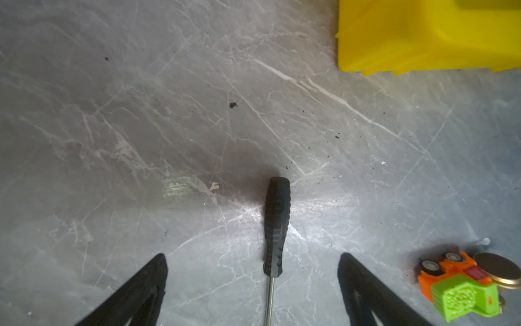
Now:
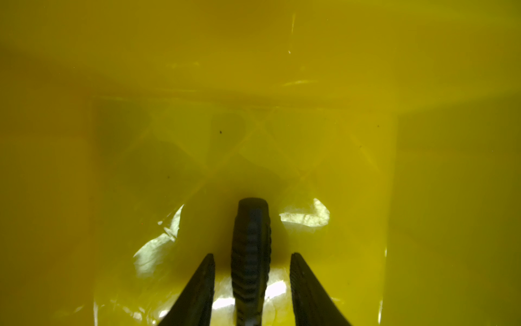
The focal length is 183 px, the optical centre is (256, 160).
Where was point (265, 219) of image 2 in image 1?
moved
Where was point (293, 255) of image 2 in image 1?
on the gripper
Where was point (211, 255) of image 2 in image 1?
on the gripper
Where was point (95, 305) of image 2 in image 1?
out of view
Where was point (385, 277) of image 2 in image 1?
out of view
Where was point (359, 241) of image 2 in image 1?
out of view
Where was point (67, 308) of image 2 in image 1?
out of view
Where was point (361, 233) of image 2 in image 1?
out of view
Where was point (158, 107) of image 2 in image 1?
out of view
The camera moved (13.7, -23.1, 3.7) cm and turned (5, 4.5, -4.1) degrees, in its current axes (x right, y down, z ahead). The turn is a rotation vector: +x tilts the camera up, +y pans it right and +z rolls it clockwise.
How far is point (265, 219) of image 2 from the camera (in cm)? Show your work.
Same point in image 1: it moved, so can't triangulate
Estimated depth ~ 8.4 cm
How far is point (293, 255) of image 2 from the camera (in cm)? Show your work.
Same point in image 1: it moves with the camera, so can't triangulate
Estimated depth ~ 9.6 cm
